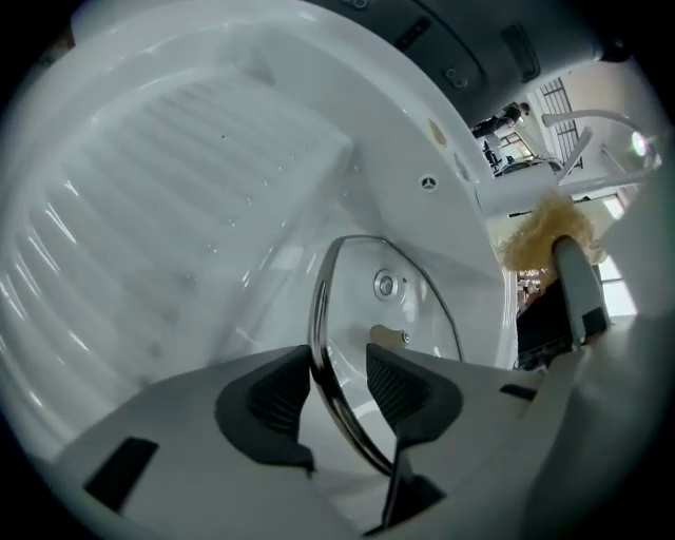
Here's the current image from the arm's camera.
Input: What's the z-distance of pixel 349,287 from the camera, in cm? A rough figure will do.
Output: ~24 centimeters.
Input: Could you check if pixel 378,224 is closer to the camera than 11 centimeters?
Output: No.
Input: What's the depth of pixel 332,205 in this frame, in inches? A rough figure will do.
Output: ~8 inches.
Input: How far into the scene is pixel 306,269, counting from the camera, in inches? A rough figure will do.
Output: ~8 inches.
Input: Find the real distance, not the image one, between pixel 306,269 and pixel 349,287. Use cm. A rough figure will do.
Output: ~8 centimeters.
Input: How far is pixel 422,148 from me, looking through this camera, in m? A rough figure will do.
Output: ~0.13 meters.
